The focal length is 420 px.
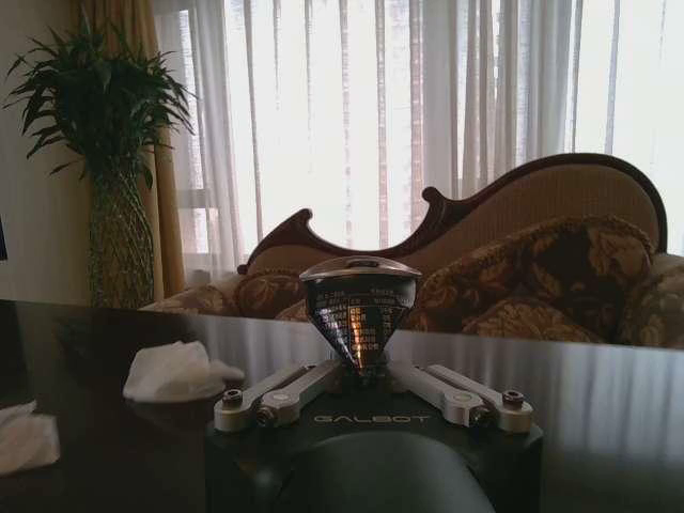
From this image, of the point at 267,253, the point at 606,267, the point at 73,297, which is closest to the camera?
the point at 606,267

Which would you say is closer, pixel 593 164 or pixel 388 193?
pixel 593 164

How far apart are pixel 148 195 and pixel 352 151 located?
1271 mm

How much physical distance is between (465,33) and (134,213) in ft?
6.097

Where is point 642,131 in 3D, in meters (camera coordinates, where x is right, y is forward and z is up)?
(1.403, 1.901, 0.584)

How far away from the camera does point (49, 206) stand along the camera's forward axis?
8.162ft

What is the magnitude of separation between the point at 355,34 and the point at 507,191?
4.164ft

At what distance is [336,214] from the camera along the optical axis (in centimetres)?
239.4

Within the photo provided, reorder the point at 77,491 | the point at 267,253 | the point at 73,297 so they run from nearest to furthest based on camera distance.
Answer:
the point at 77,491
the point at 267,253
the point at 73,297

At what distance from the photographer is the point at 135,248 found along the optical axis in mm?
2056

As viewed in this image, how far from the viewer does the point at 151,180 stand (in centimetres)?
216.9

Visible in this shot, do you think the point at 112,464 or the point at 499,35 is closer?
the point at 112,464

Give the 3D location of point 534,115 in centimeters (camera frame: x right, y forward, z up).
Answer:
(96.4, 202.7, 69.9)

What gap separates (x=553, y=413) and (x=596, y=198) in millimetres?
1379

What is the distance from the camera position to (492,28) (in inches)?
79.73

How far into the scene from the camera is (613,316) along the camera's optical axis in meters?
1.208

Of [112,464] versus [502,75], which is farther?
[502,75]

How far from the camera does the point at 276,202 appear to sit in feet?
8.190

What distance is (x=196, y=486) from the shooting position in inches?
9.57

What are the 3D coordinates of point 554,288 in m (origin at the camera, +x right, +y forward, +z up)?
(0.666, 1.278, -0.090)

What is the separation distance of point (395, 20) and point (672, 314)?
6.031ft

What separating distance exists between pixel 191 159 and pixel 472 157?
5.631 feet

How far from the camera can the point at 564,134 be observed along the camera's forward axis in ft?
6.574
